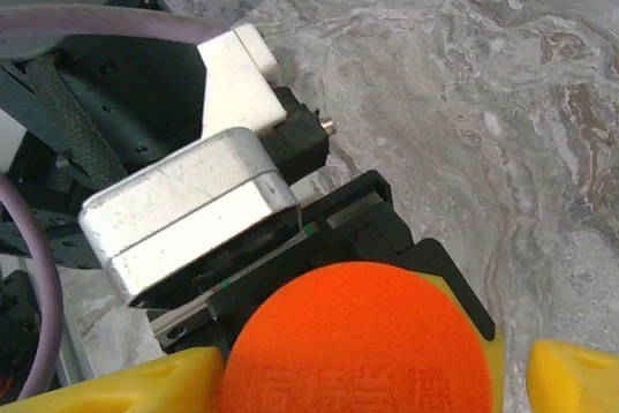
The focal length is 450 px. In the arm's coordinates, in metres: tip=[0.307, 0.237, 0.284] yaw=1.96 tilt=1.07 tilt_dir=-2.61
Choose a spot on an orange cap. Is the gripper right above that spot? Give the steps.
Orange cap: at (357, 369)
Where the gripper would land: (375, 364)
Offset right in the picture ≈ 0.000 m
Offset up in the picture ≈ -0.004 m
Picture right, in the arm's axes = (cos(yaw), sin(yaw)) = (cos(1.96), sin(1.96)) = (-0.379, 0.925)
Picture up, in the arm's axes = (-sin(yaw), cos(yaw)) = (-0.925, -0.379)
Move = offset right × picture right + offset up × picture up = 0.000 × (-0.379, 0.925) + (-0.004) × (-0.925, -0.379) = (0.004, 0.002) m
Goal = tip + move = (0.307, 0.237) + (0.004, 0.002) = (0.311, 0.239) m
Distance to move = √(0.004² + 0.002²) = 0.004 m
Lined up (within 0.02 m)? 0.004 < 0.02, so yes
